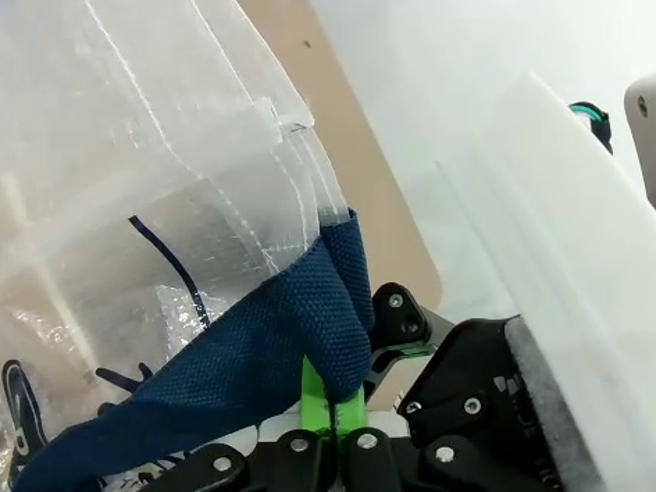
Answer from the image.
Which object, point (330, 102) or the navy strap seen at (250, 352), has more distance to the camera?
Point (330, 102)
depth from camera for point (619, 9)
0.853 meters
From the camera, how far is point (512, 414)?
0.128 meters
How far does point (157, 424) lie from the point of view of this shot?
0.148 meters
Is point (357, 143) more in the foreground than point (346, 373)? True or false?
False
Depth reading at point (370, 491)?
0.089 meters
